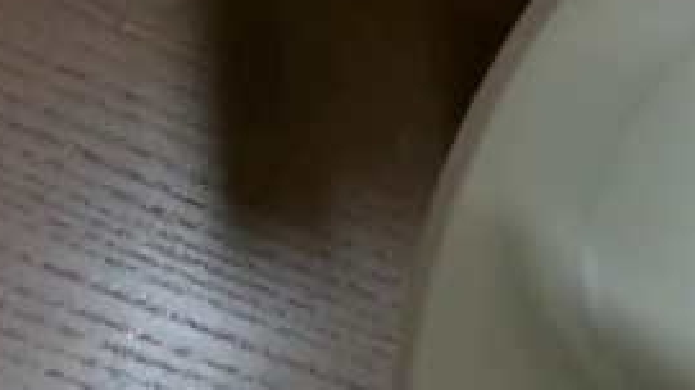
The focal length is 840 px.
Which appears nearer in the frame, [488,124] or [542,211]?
[488,124]

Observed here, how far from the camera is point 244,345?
159mm

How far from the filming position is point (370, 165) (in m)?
0.150

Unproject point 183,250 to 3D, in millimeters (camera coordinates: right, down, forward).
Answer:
(-28, 10, 155)

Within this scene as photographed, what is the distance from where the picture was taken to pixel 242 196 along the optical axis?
15.2 centimetres

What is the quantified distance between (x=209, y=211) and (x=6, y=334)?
0.042 m

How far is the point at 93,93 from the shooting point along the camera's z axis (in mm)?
148

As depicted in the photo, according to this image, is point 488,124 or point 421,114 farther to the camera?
point 421,114

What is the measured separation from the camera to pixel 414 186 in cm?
15.1

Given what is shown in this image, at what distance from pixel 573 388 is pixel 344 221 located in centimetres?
5.5

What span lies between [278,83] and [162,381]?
59 millimetres

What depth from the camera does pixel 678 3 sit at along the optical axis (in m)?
0.142

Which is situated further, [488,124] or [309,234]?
[309,234]

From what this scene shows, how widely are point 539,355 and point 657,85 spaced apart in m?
0.055

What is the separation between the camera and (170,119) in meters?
0.149

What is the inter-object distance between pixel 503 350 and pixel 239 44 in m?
0.069

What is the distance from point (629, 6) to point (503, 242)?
48 mm

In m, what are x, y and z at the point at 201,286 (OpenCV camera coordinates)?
(-0.025, 0.016, 0.156)

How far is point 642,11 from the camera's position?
14.2 cm

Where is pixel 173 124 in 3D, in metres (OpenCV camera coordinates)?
(-0.029, -0.012, 0.149)

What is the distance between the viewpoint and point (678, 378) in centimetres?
15.9
